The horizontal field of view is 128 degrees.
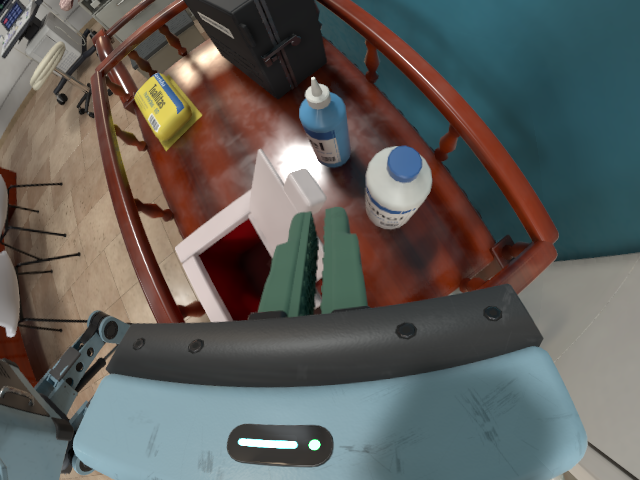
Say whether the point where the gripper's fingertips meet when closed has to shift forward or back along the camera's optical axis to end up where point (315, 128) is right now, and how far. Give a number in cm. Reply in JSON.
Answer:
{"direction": "forward", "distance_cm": 15.5}

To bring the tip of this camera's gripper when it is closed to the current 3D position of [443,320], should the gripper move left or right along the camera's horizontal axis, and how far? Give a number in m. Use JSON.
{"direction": "right", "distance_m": 0.026}

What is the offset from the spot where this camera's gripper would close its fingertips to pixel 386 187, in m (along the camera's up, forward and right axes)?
(0.043, 0.114, 0.063)

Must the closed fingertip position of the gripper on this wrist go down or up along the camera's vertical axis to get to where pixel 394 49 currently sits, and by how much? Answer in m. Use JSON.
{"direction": "up", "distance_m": 0.232}

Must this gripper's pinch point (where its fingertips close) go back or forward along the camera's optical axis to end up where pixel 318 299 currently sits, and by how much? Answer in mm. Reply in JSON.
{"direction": "forward", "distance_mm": 112}

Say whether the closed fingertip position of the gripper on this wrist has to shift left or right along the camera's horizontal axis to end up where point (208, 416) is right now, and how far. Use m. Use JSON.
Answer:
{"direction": "left", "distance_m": 0.023}

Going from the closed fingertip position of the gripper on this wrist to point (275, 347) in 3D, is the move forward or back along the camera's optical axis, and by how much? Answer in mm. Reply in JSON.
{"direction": "back", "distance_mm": 92}

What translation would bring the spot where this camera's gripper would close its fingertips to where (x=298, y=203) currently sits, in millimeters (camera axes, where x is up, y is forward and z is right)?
(16, 31, -15)

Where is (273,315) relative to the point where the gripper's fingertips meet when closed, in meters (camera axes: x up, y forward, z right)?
(-0.030, -0.070, -0.015)

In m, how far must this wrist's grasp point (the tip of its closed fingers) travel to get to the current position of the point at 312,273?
0.040

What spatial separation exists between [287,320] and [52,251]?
7.607 feet

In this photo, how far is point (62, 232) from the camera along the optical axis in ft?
4.574

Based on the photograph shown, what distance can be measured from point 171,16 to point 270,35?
29.8 cm

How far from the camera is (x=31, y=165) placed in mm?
1604

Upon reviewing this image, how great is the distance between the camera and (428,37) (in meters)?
0.455

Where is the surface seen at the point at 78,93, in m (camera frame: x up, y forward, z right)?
(1.241, 1.575, -2.046)

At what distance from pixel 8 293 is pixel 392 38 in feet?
5.759

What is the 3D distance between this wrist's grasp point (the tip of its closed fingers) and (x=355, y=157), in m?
0.303

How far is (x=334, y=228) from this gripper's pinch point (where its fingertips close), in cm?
2.7

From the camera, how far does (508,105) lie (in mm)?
391
